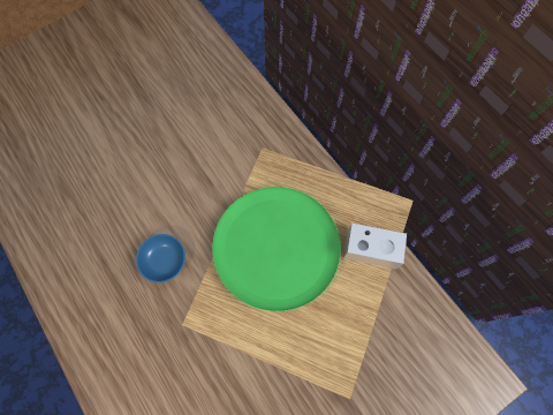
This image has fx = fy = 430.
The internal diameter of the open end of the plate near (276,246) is 9.3 in.
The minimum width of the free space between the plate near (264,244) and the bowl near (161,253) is 2.0 in.
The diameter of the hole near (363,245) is 0.8 in.
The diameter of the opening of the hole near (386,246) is 1.1 in.
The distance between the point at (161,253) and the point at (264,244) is 7.8 in.
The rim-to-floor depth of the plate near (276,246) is 0.5 in.
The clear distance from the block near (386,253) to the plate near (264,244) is 0.3 in.
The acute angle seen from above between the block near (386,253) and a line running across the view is 12 degrees.
